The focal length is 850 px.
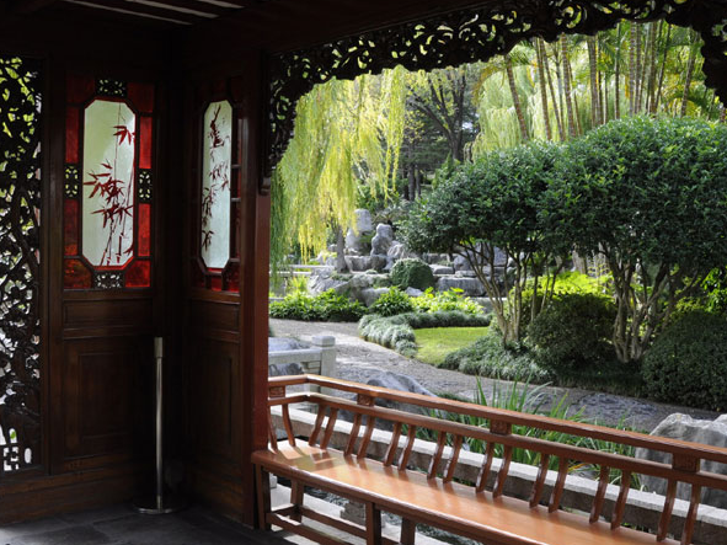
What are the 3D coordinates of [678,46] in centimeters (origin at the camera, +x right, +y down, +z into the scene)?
(388, -279, 1031)

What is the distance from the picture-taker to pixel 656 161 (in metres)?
7.39

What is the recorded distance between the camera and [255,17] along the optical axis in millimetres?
4324

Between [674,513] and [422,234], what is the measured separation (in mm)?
6295

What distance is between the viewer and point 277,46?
4252mm

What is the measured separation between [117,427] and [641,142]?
5.11 meters

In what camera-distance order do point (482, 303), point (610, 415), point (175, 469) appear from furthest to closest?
point (482, 303)
point (610, 415)
point (175, 469)

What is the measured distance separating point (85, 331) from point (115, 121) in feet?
3.83

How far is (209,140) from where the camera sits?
15.8 ft

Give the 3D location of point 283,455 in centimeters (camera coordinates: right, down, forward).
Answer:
(-40, 92, 430)

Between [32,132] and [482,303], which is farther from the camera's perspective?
[482,303]

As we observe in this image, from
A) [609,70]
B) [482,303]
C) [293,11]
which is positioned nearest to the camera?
[293,11]

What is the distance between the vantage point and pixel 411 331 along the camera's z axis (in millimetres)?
11670

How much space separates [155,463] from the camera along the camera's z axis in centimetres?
479

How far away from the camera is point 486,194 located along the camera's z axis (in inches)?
348

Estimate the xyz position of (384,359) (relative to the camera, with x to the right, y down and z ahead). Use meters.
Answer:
(0.26, 1.08, 10.50)

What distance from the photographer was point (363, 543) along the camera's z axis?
13.6 feet

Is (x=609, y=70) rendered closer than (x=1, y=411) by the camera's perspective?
No

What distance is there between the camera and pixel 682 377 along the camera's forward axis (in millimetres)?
7270

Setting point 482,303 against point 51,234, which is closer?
point 51,234

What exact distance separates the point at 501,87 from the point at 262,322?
1309 centimetres

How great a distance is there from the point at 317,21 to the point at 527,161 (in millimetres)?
5045

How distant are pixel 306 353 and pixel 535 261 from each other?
326cm
